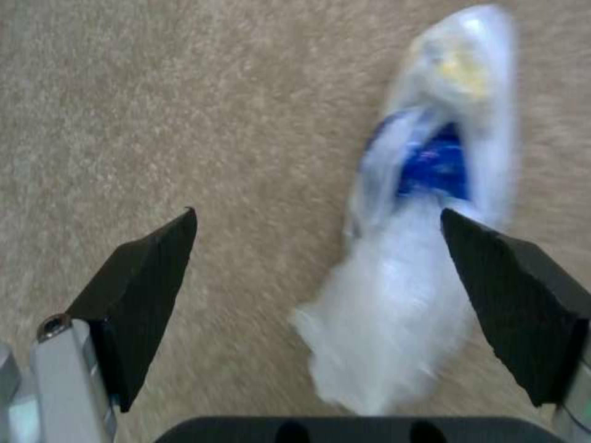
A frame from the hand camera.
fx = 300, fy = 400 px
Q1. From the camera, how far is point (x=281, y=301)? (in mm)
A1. 186 mm

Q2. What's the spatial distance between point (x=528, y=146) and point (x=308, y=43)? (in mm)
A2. 154 mm

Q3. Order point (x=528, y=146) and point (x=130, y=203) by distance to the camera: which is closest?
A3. point (x=528, y=146)

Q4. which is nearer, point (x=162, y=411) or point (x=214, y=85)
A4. point (x=162, y=411)

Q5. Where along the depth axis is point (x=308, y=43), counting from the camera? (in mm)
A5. 224 mm

